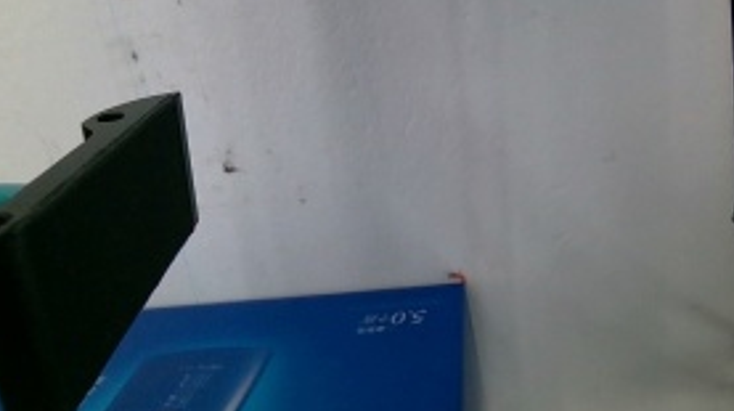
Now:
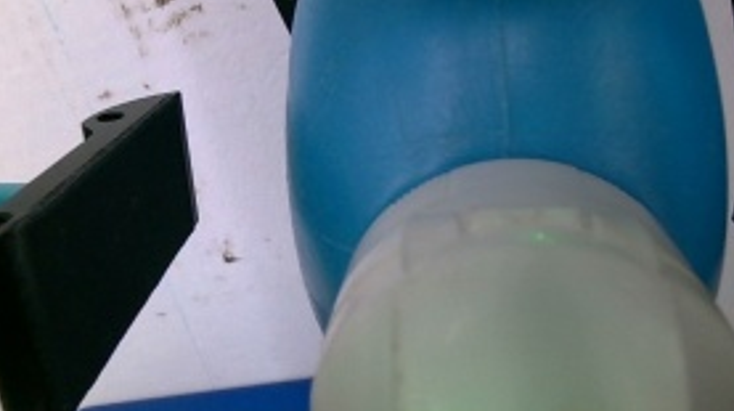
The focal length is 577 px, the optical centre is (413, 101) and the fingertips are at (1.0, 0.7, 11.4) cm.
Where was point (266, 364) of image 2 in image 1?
[253, 280]
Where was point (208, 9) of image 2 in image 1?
out of view
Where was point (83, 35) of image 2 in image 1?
out of view
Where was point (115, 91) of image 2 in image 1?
out of view
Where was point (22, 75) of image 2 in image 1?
out of view
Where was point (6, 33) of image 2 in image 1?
out of view
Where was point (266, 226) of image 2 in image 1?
[269, 138]
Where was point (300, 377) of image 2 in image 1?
[284, 296]
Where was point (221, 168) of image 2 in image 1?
[231, 76]
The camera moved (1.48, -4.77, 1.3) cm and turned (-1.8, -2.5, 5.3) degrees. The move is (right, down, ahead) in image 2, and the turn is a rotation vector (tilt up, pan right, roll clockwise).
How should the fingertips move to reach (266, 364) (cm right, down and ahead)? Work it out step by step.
In image 1: (253, 280)
Lens distortion: small
Without the rotation = (253, 280) rotated by (1.8, 2.5, -5.3) degrees = (297, 271)
Shift in y = 271 - 364 = -93 px
Pixels from centre = 271 - 101 = 170 px
Depth = (focal length × move down - pixels from centre × move ahead) / shift = (577 × (-4.77) - 170 × 1.3) / (-93) = (-2752.29 - 221) / (-93) = -2973.29 / (-93) = 32.0 cm
Right of the camera ≈ -8.2 cm
Down from the camera ≈ 14.7 cm
From the fingertips = (right, down, depth) - fingertips = (-8.2, 14.7, 32.0) - (1.0, 0.7, 11.4) = (-9.2, 14.0, 20.6) cm
Between the fingers? no
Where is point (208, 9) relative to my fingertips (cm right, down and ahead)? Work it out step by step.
In image 1: out of view, so can't triangulate
Depth by eye ≈ 26.5 cm
Right of the camera = (x - centre x) × depth / focal length = (208 - 413) × 26.5 / 577 = -9.4 cm
Down from the camera = (y - centre y) × depth / focal length = (9 - 101) × 26.5 / 577 = -4.2 cm
From the fingertips = (right, down, depth) - fingertips = (-9.4, -4.2, 26.5) - (1.0, 0.7, 11.4) = (-10.4, -4.9, 15.1) cm
Between the fingers? no
